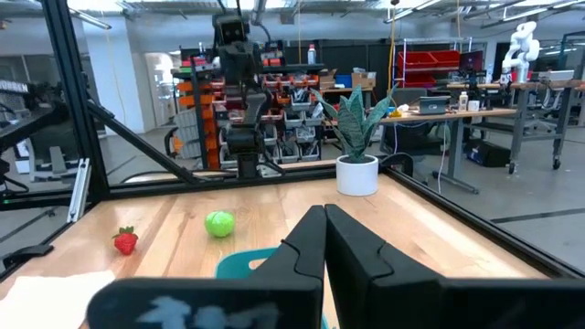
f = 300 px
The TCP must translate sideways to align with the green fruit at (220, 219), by 137 millimetres left.
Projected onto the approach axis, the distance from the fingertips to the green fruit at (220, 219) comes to 341 millimetres.
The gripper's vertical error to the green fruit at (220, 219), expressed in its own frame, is 206 millimetres down.
